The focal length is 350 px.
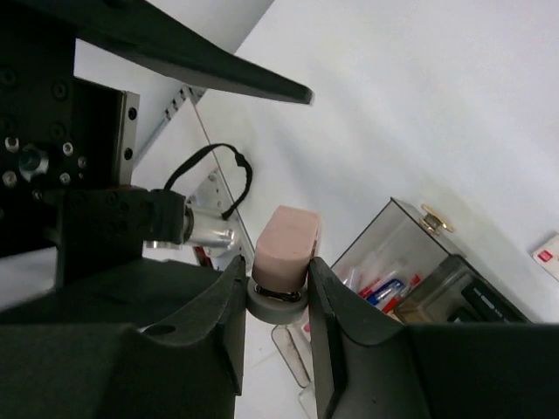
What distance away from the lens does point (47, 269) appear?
43.36 inches

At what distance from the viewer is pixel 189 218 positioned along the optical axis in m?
0.509

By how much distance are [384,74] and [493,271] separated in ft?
0.875

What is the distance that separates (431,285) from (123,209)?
30.9 centimetres

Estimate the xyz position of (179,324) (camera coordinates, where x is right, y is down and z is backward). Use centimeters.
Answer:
(-2.4, 2.5, -7.7)

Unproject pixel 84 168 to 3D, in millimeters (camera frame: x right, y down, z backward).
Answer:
(-93, -21, -157)

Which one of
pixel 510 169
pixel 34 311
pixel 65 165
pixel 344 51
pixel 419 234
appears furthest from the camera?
pixel 344 51

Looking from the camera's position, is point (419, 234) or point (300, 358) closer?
point (419, 234)

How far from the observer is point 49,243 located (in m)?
0.146

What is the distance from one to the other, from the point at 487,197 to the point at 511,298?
0.325ft

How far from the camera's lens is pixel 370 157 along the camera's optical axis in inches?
17.04

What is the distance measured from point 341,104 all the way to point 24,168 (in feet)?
1.336

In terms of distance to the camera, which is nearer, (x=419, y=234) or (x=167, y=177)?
(x=419, y=234)

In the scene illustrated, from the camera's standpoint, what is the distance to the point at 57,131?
0.127 metres

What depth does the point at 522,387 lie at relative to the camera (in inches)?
1.19

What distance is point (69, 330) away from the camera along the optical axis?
1.34 inches

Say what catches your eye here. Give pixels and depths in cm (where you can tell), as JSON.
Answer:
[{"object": "pale pink eraser", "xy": [285, 241], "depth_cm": 13.7}, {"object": "white eraser", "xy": [548, 254]}]

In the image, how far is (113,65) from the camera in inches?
25.70
